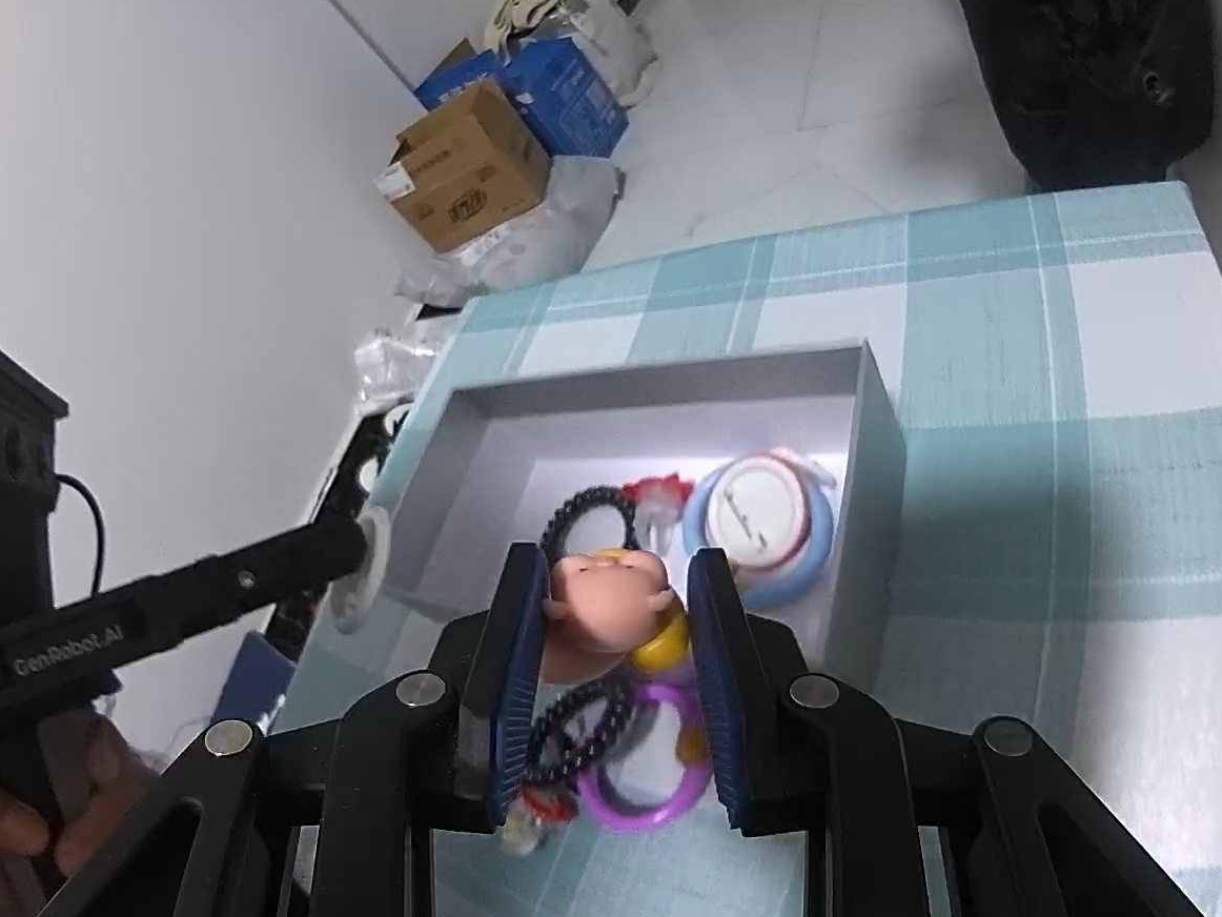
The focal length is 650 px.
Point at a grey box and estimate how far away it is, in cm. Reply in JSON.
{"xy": [513, 447], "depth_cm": 30.6}
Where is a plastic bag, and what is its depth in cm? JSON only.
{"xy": [549, 243], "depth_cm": 112.8}
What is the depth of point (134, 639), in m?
0.109
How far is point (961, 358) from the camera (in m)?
0.225
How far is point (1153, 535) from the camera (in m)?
0.147
